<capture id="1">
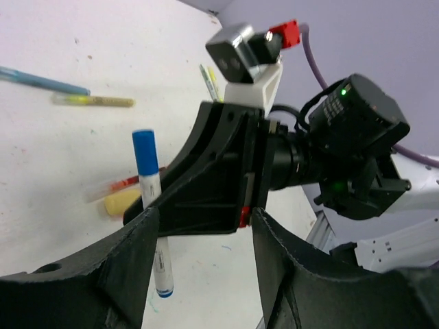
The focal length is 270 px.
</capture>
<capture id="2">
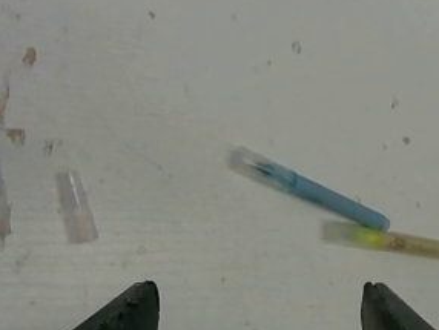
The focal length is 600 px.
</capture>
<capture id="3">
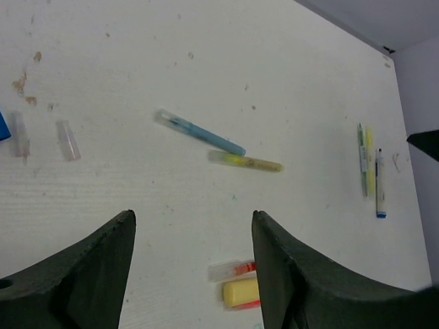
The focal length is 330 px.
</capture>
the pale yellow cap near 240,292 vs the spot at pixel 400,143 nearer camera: The pale yellow cap near 240,292
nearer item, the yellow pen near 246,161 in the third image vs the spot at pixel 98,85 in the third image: The spot at pixel 98,85 in the third image
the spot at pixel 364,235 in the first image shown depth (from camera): 81.6cm
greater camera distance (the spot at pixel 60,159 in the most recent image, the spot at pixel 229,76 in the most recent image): The spot at pixel 229,76 in the most recent image
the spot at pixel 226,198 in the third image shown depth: 37.3cm
